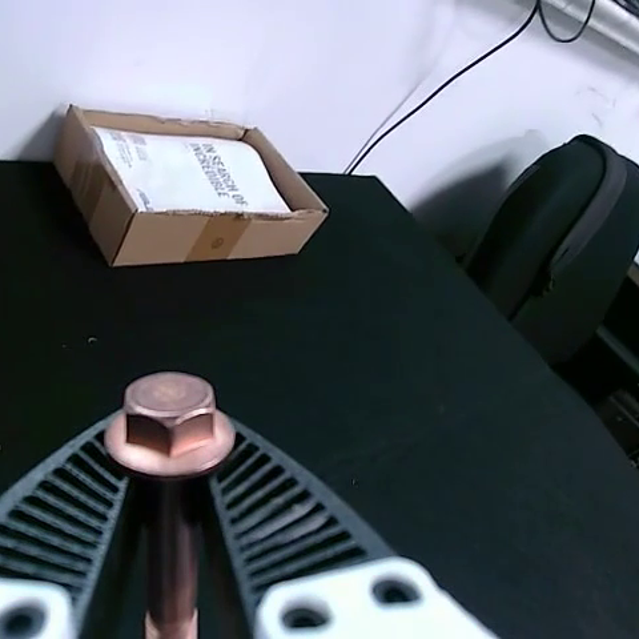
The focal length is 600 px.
Does the right half of the photo contain more or less of the copper bolt @ (169, 438) than the left half?
Less.

Would you be wrong to say the cardboard box @ (131, 236) is in neither the centre nor the right of the picture?
No.

Which direction, left or right, would you tug the copper bolt @ (169, 438) to get it farther from the middle of the image?
Left.

